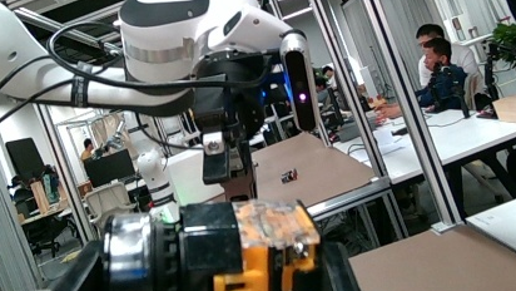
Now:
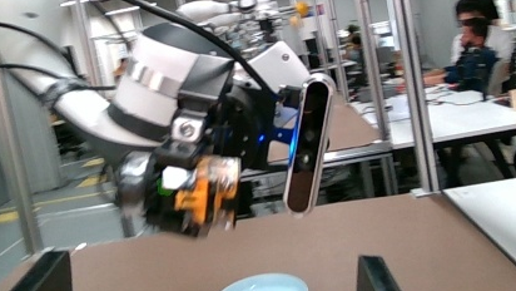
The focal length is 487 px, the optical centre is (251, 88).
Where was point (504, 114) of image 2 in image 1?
[493, 127]
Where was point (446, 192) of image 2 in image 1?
[469, 221]
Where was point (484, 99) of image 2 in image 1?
[466, 116]
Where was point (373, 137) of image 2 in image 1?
[369, 175]
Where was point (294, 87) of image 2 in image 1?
moved
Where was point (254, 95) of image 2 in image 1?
moved
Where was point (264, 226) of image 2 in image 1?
out of view
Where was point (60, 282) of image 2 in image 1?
on the gripper
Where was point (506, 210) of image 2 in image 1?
out of view
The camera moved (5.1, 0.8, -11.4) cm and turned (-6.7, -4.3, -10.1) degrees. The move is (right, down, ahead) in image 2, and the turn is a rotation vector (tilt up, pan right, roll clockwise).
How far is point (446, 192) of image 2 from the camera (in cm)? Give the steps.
Match in image 1: (469, 221)
Lens distortion: small
With the camera's turn undone = (469, 221) rotated by (6.7, 4.3, 10.1) degrees = (485, 204)
Shift in x = 485 - 446 = 39 px
Pixels from centre = 485 - 251 = 234 px
Depth = (focal length * move right - pixels from centre * move ahead) / shift = (487 * 5.1 - 234 * (-11.4)) / 39 = (2483.7 - (-2667.6)) / 39 = 5151.3 / 39 = 132.1 cm
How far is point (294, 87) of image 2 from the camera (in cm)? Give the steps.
Match in image 1: it moved, so can't triangulate
Depth ~ 42.9 cm
